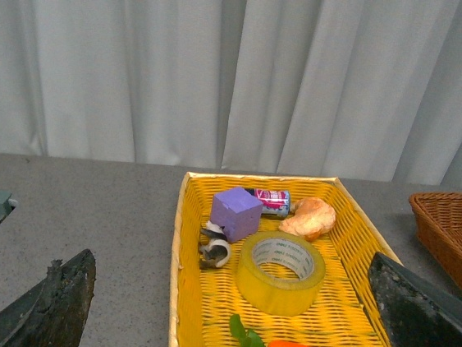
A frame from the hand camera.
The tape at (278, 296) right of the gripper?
Yes

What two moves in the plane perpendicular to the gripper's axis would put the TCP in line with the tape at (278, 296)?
8.7 centimetres right, 23.0 centimetres down.

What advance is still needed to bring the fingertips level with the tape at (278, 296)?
Approx. 20.7 centimetres.

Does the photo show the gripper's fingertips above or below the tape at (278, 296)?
Above.

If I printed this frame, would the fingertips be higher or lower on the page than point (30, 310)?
Higher.

